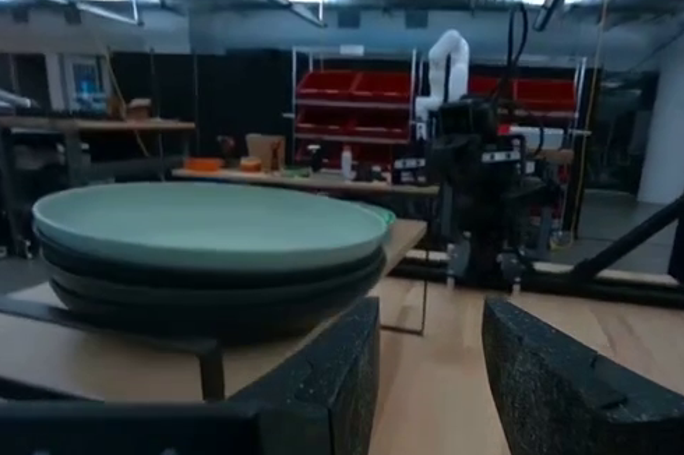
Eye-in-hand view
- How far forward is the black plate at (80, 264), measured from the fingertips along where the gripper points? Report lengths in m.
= 0.089
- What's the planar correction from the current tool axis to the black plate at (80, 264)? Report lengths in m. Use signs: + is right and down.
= (-0.153, 0.022)
